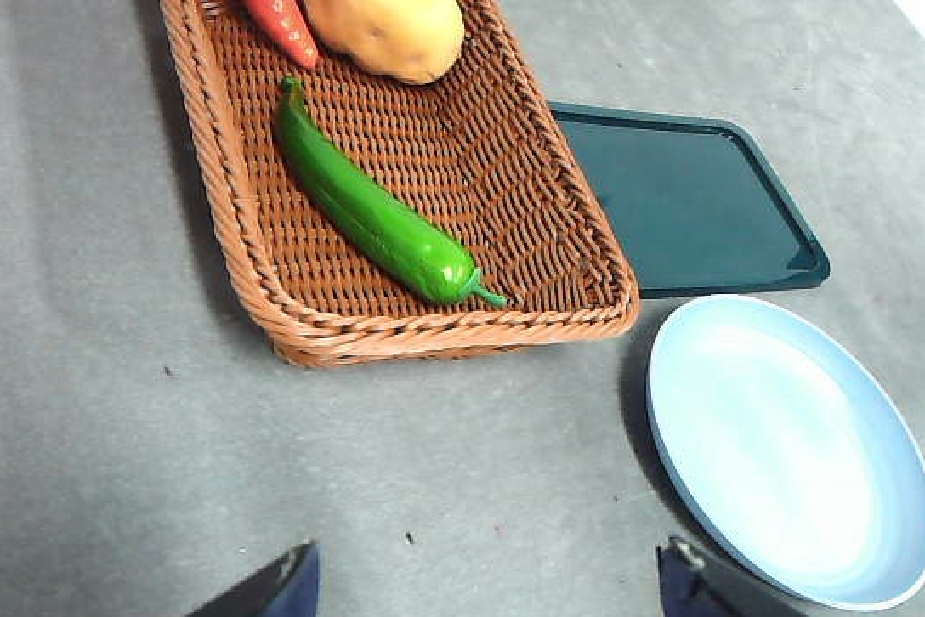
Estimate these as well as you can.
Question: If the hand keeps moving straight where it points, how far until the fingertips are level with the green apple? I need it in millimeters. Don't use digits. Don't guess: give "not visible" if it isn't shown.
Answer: not visible

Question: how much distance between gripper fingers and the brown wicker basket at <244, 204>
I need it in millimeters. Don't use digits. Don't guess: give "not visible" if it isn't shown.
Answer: Two hundred twenty-six millimetres.

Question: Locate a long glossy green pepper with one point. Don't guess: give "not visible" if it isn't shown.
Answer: <374, 215>

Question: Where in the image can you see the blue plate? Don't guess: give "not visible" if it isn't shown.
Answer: <794, 446>

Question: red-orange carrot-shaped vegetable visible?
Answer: Yep.

